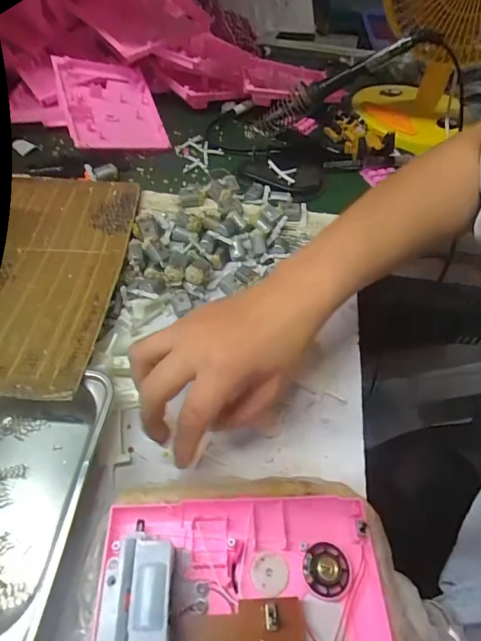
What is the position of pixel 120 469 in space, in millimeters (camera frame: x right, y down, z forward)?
(-92, 114, 303)

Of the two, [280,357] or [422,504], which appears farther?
[422,504]

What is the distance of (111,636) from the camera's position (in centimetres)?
20.5

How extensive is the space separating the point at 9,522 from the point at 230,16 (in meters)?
0.829

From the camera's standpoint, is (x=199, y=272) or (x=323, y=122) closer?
(x=199, y=272)

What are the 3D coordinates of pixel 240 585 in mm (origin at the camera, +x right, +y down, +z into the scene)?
(0, 161, 240)

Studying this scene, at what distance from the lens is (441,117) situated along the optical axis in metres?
0.618

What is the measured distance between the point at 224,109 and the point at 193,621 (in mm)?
650

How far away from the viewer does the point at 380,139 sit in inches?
22.75

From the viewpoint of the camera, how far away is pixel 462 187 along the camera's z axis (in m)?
0.293

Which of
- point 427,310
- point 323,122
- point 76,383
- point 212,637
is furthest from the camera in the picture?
point 427,310

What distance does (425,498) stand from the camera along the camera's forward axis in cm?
35.4

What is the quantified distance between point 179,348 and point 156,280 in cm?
15.0

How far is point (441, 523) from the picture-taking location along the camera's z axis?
1.111 feet

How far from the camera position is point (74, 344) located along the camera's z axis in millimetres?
318

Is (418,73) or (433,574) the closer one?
(433,574)

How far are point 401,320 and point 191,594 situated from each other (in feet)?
2.985

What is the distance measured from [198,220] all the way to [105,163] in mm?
195

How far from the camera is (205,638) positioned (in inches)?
8.56

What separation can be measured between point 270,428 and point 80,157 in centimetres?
40.8

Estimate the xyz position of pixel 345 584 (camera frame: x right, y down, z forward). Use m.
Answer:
(0.063, 0.159, 0.238)

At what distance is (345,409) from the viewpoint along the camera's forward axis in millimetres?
344

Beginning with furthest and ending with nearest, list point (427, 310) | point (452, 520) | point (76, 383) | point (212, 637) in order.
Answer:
point (427, 310)
point (452, 520)
point (76, 383)
point (212, 637)
